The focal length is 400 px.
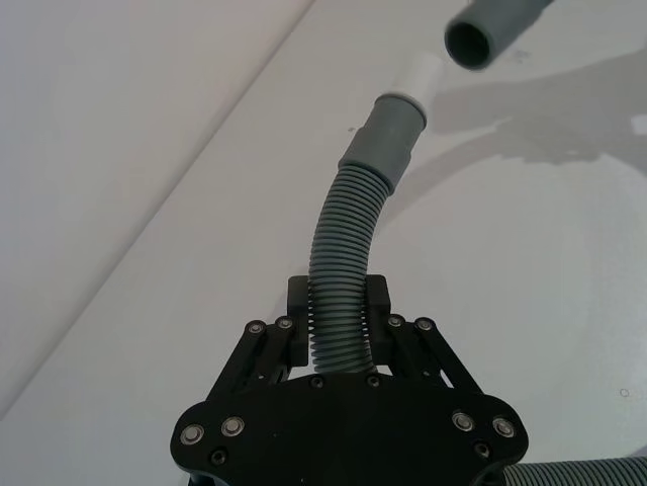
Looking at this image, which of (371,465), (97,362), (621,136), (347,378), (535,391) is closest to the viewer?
(371,465)

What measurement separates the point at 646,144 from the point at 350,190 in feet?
0.882

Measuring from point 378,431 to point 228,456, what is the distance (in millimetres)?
36

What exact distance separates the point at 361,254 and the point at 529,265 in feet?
0.604

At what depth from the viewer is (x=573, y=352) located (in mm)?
250

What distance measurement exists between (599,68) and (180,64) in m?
0.374

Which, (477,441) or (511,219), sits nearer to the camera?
(477,441)

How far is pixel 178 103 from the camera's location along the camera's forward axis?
1.311 feet

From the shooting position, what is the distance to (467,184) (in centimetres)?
32.6

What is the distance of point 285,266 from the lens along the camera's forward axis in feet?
1.149

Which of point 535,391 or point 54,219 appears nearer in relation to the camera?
point 535,391

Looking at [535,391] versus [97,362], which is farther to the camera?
[97,362]

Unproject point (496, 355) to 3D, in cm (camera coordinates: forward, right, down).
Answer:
(26.3, 11.6, 7.4)

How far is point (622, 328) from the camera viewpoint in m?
0.247

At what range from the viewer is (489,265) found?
0.960ft

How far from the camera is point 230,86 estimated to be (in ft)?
1.472

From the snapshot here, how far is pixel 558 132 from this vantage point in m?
0.316

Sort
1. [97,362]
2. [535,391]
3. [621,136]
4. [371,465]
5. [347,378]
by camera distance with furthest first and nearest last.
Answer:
[97,362], [621,136], [535,391], [347,378], [371,465]

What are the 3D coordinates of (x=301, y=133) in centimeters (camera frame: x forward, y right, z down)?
(41.1, -2.1, -11.5)

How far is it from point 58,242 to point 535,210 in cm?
39.7

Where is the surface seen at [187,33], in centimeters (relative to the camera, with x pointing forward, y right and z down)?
(37.6, -12.9, -20.0)

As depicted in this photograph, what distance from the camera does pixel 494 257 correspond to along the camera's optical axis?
0.964 feet

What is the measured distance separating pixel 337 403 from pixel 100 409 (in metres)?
0.319
